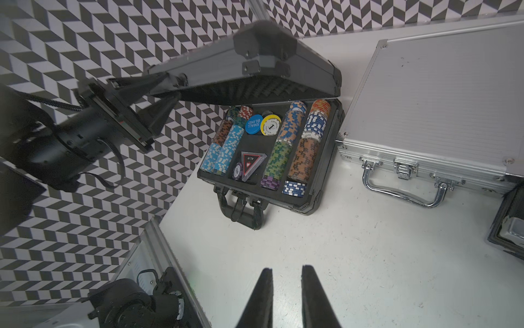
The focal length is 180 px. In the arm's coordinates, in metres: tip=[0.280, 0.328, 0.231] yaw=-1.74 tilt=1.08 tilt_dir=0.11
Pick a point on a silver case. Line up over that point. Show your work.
Silver case: at (442, 99)
Going straight down, the gripper lands at: (343, 282)
Gap right in the picture: about 0.171 m
Gap up in the picture: about 0.189 m
Picture right, in the arm's axes = (cos(yaw), sin(yaw)) = (cos(-1.74), sin(-1.74)) = (-0.168, -0.986)
Picture up, in the arm's axes = (-sin(yaw), cos(yaw)) = (0.986, -0.168)
Move = gap right * picture right + gap up * picture up = 0.171 * (-0.168, -0.986) + 0.189 * (0.986, -0.168) = (0.158, -0.200) m
Target = tip + move = (0.280, 0.328) + (0.158, -0.200) = (0.438, 0.128) m
Distance to move = sqrt(0.158^2 + (-0.200)^2) = 0.255 m
Lined up before moving (within 0.02 m)? 0.255 >= 0.02, so no
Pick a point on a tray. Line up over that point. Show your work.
Tray: at (258, 146)
Going straight down, the gripper lands at: (343, 282)
Gap right in the picture: about -0.126 m
Gap up in the picture: about 0.243 m
Picture right, in the arm's axes = (cos(yaw), sin(yaw)) = (cos(-1.74), sin(-1.74)) = (-0.168, -0.986)
Picture up, in the arm's axes = (-sin(yaw), cos(yaw)) = (0.986, -0.168)
Move = gap right * picture right + gap up * picture up = -0.126 * (-0.168, -0.986) + 0.243 * (0.986, -0.168) = (0.261, 0.083) m
Target = tip + move = (0.280, 0.328) + (0.261, 0.083) = (0.541, 0.411) m
Distance to move = sqrt(0.261^2 + 0.083^2) = 0.274 m
Lined up before moving (within 0.02 m)? 0.274 >= 0.02, so no
